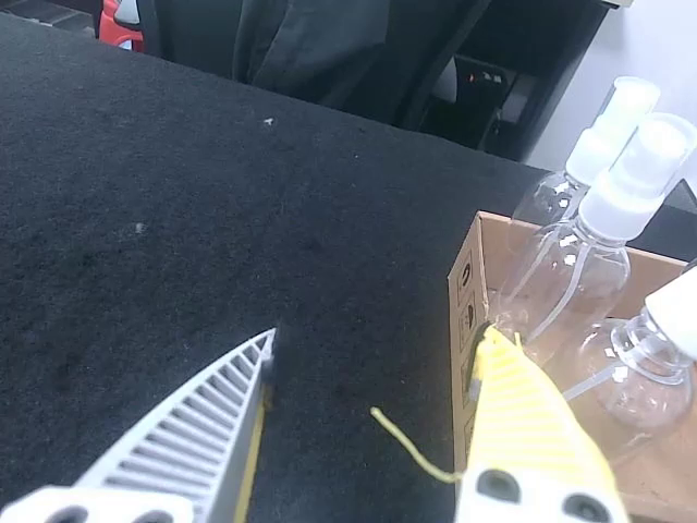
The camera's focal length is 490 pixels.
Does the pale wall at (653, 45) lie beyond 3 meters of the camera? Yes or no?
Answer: No
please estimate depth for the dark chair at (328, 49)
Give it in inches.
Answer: 20.1 inches from the camera.
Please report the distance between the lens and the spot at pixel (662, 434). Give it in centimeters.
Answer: It's 15.7 centimeters away.
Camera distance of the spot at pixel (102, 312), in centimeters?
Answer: Close to 25.0 centimeters.
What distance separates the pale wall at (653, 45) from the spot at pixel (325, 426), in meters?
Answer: It's about 1.722 meters.
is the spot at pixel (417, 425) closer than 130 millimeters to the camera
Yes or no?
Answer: No
